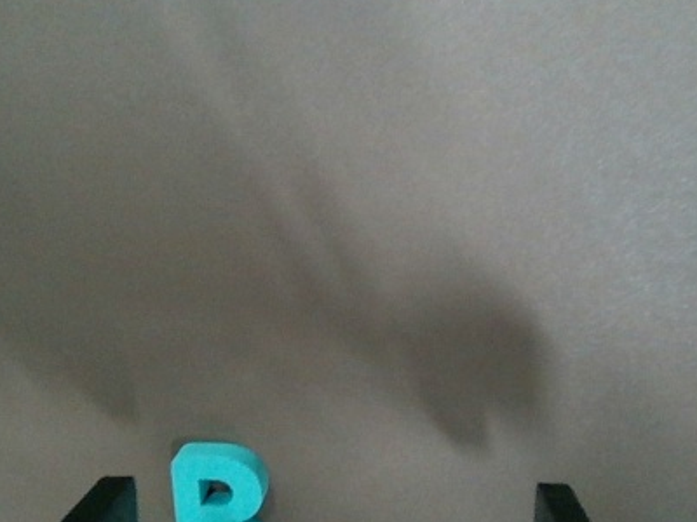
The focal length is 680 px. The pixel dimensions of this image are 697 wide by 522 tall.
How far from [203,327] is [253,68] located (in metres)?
0.068

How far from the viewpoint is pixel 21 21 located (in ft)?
0.558

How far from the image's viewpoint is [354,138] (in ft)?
0.542

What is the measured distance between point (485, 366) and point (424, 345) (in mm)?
17

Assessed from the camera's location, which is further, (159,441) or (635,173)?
(159,441)

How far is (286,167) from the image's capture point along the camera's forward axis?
0.169 meters

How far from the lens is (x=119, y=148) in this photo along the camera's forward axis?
0.173 metres

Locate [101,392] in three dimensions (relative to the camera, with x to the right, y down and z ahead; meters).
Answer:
(-0.067, 0.036, 0.188)

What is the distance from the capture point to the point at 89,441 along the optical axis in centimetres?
19.2

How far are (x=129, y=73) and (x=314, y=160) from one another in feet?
0.166

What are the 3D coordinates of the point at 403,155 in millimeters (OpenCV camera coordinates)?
(14, -26, 165)

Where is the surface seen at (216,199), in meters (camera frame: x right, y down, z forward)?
(-0.033, -0.016, 0.173)

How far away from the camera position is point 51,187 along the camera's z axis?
0.178 meters

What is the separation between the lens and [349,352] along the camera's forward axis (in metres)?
0.177

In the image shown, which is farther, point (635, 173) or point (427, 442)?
point (427, 442)

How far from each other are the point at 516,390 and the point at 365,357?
0.040 metres

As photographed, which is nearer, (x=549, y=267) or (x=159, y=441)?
(x=549, y=267)

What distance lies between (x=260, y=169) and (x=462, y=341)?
67mm

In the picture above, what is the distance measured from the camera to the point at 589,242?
16.3cm

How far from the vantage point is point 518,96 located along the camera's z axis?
0.519ft
